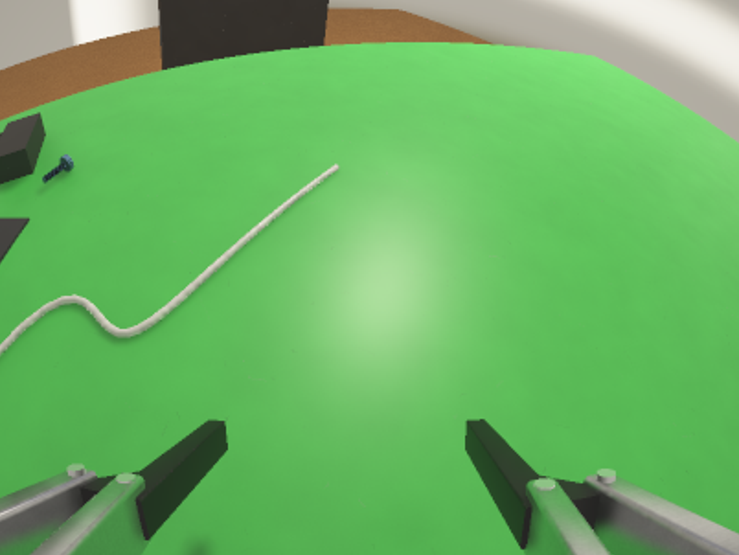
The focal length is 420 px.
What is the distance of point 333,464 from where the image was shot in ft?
0.528

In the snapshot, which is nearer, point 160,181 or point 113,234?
point 113,234

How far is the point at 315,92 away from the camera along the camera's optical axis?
1.417ft

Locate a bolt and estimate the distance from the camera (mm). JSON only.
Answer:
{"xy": [65, 166], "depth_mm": 274}

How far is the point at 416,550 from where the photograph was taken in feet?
0.454

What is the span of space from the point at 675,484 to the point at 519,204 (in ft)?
0.766

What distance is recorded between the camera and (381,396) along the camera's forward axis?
187 mm

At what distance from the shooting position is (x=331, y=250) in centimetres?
25.2

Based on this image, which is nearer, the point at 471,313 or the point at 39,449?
the point at 39,449

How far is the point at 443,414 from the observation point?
18.4 cm

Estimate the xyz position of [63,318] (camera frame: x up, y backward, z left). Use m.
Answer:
(-0.021, -0.187, 0.165)

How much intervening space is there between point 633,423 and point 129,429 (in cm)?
24.9

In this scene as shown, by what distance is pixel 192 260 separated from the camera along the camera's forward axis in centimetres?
23.1

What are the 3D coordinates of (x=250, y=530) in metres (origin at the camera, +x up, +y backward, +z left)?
(-0.095, -0.136, 0.045)

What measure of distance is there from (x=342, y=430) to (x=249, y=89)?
391mm

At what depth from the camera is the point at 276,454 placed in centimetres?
16.0

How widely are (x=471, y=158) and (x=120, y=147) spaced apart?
312mm

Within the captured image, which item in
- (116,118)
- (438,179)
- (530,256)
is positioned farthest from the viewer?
(116,118)

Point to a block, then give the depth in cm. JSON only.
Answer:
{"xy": [17, 149], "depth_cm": 25.6}
